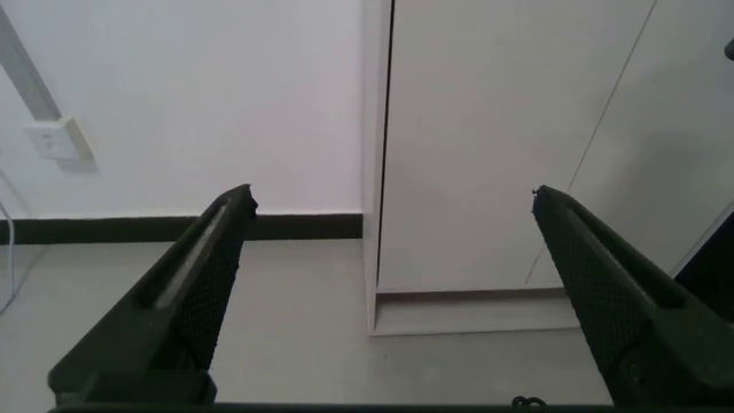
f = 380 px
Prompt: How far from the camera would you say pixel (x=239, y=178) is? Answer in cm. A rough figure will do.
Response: 78 centimetres.

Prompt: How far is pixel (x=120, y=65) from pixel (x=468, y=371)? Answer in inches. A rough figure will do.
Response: 33 inches.

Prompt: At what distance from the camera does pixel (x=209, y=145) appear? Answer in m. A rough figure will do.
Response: 0.75 metres.

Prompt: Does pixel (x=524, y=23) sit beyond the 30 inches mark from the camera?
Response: No.

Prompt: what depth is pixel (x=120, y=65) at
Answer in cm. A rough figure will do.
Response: 65 centimetres.

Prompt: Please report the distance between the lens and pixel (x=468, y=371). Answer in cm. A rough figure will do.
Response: 68 centimetres.

